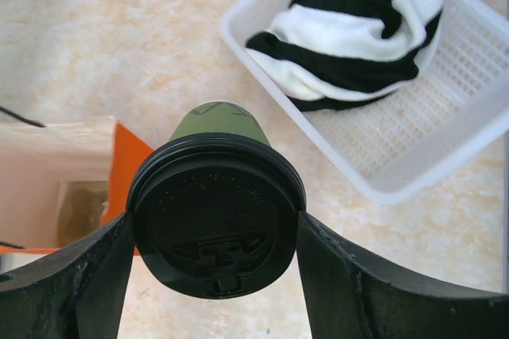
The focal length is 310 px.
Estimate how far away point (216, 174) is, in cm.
13.1
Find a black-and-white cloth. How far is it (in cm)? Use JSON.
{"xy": [353, 51], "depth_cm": 36.2}
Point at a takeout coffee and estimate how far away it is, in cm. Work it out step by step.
Location: (215, 209)
Edge pixels: (162, 146), (272, 282)
Size in the image = sqrt((272 - 162)^2 + (282 - 146)^2) = 175 px
Real size ≈ 8.5 cm
Depth = focal length * real size / size in the image = 310 * 8.5 / 175 = 15.1 cm
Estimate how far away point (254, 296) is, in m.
0.453
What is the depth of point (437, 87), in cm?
46.6
